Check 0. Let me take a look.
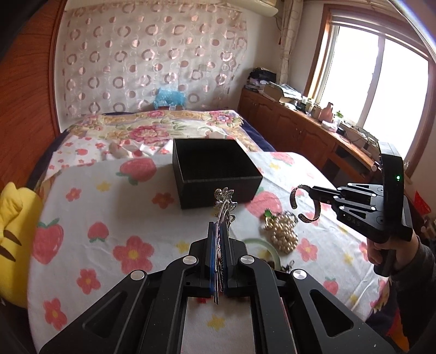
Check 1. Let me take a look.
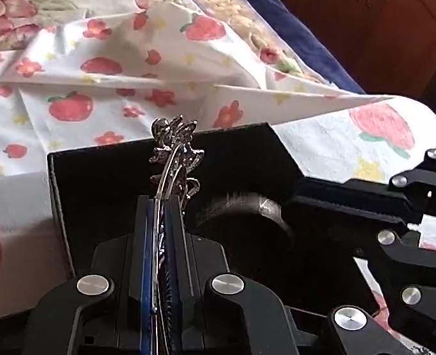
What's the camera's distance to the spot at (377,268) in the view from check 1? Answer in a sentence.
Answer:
It's roughly 141 millimetres from the lens.
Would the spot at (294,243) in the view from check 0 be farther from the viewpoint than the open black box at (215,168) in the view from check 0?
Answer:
No.
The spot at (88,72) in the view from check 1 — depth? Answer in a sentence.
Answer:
It's about 687 millimetres away.
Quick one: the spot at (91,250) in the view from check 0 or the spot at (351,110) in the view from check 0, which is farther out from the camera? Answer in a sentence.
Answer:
The spot at (351,110) in the view from check 0 is further.
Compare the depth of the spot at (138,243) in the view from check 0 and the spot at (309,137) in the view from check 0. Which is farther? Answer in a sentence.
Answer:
It's the spot at (309,137) in the view from check 0.
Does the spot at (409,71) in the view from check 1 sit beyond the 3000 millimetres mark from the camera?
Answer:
No.
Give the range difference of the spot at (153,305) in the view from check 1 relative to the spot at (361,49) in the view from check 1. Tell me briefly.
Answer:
Close to -1309 millimetres.
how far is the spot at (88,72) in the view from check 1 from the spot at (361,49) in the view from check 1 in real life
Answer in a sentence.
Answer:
I'd say 1112 millimetres.
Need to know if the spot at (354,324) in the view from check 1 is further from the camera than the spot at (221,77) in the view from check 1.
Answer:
No.
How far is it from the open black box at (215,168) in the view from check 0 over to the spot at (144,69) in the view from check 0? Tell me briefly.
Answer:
Somewhere around 1865 millimetres.
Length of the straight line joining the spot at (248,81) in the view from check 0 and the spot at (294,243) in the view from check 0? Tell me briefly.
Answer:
Approximately 2329 millimetres.
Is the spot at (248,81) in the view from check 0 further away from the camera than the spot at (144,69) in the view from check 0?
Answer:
Yes.
